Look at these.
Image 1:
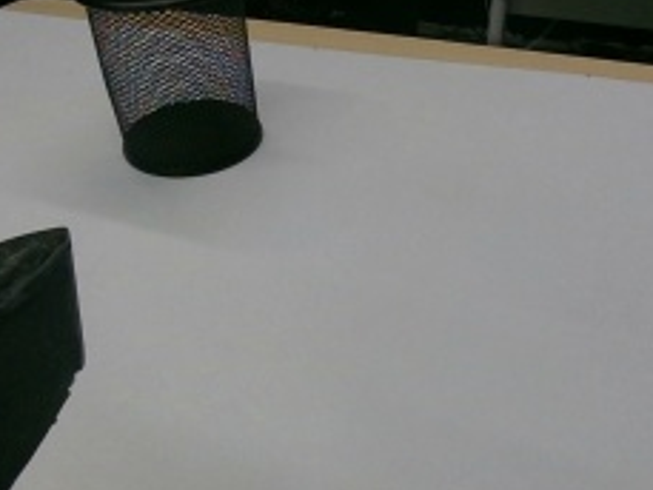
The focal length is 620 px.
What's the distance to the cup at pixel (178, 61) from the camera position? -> 0.299 m
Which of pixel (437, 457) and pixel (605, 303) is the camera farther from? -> Pixel (605, 303)
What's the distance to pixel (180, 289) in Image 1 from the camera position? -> 0.271 m
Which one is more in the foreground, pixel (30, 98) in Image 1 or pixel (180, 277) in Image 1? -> Pixel (180, 277) in Image 1
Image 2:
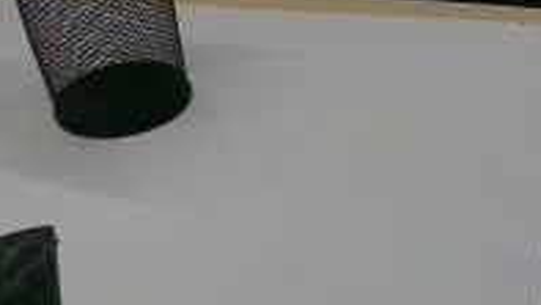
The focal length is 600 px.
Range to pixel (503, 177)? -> 0.278 m
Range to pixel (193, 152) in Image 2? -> 0.313 m
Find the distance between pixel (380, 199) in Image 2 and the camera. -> 0.271 m
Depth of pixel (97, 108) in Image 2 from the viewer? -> 0.321 m
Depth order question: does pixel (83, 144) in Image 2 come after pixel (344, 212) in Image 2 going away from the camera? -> Yep
